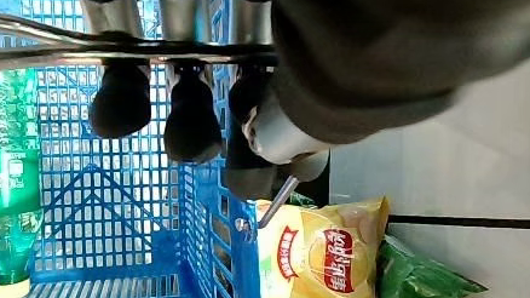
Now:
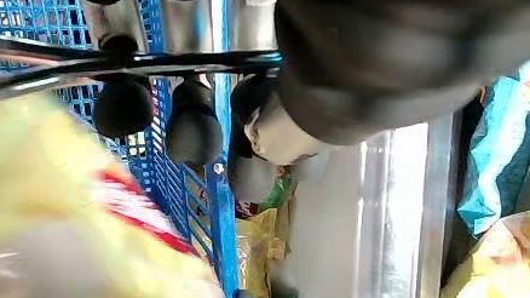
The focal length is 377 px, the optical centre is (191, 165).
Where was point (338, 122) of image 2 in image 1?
on the gripper
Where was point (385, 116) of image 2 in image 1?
on the gripper
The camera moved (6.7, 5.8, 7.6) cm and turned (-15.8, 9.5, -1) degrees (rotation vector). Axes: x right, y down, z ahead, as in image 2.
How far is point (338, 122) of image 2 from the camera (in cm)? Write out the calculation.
Same point in image 1: it moves with the camera, so can't triangulate
Depth ≈ 7.4 cm
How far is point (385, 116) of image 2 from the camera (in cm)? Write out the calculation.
Same point in image 1: it moves with the camera, so can't triangulate
Depth ≈ 6.9 cm
